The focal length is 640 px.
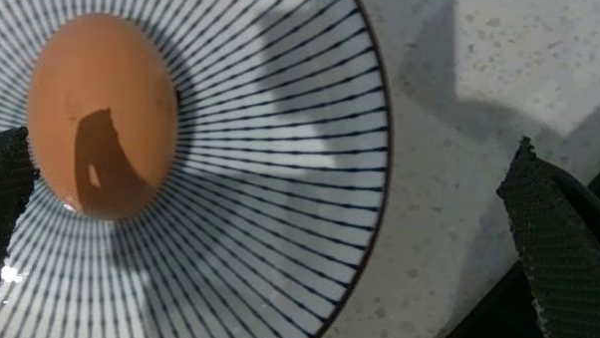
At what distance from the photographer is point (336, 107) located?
0.216 meters

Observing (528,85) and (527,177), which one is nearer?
(527,177)

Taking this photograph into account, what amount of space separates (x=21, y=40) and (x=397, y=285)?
0.485ft

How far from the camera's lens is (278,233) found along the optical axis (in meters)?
0.210

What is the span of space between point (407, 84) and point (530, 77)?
0.045 metres

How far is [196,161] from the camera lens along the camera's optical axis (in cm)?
21.1

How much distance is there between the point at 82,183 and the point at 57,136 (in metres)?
0.014

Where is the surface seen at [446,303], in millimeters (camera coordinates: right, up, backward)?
(50, -47, -230)

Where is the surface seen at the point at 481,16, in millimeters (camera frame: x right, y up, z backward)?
(63, 54, -241)

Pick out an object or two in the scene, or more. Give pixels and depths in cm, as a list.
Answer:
- egg (103, 114): 15.7 cm

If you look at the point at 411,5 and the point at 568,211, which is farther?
the point at 411,5

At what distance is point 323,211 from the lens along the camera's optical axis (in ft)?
0.686

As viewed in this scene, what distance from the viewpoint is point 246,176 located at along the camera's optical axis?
215mm

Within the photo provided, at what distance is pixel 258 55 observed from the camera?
0.722 ft

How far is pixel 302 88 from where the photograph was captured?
0.220 metres

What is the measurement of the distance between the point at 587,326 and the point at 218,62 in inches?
5.86

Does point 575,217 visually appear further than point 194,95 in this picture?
No

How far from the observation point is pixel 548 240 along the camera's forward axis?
0.112 m
